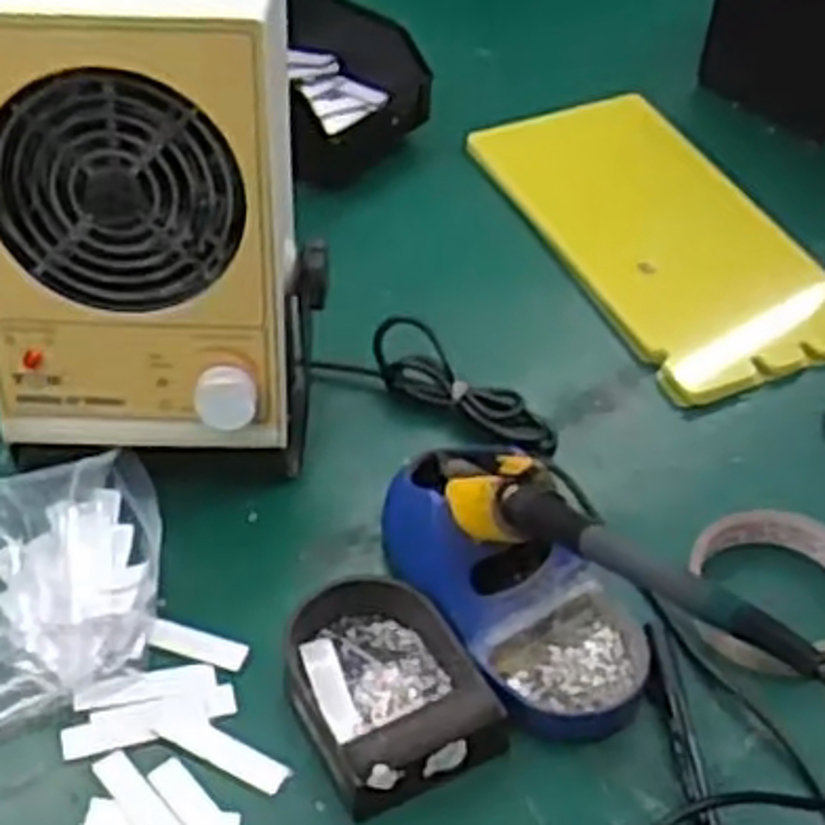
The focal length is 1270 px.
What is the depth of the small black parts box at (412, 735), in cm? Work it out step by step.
Edge pixels: (328, 584), (434, 784)
Real span ≈ 10.3 cm
Apparent span = √((434 - 328)² + (784 - 584)²) = 226 px
Depth = focal length · real span / apparent span = 1270 · 10.3 / 226 = 57.9 cm
